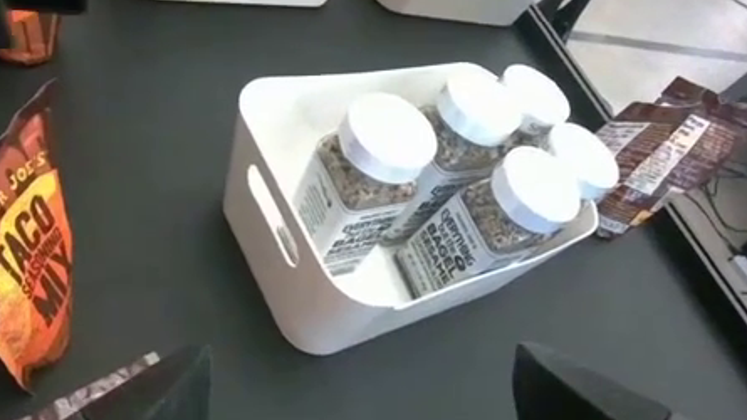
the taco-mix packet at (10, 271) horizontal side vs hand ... left
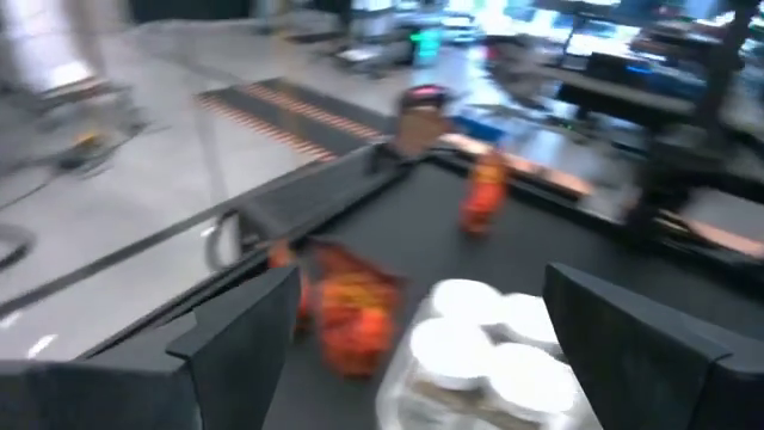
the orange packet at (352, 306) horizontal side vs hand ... left
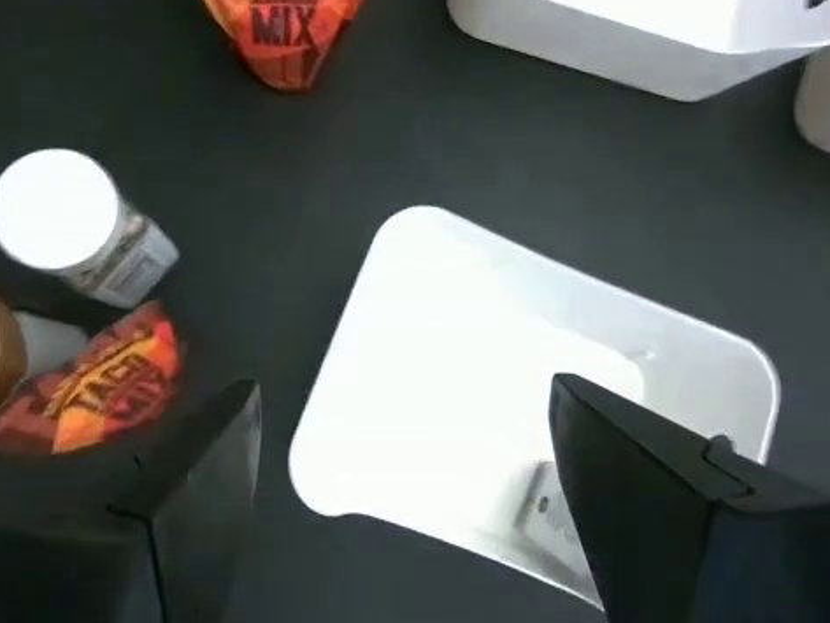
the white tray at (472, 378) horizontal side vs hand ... right
